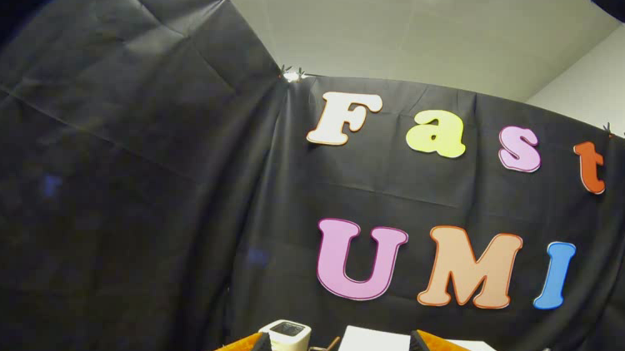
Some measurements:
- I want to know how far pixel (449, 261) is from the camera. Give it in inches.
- About 29.7 in
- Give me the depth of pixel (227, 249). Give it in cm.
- About 89.1 cm
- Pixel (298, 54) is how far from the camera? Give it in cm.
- About 232.0 cm
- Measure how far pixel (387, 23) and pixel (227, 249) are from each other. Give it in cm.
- About 209.4 cm
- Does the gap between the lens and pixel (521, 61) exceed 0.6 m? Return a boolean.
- True
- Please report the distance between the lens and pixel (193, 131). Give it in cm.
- About 75.7 cm
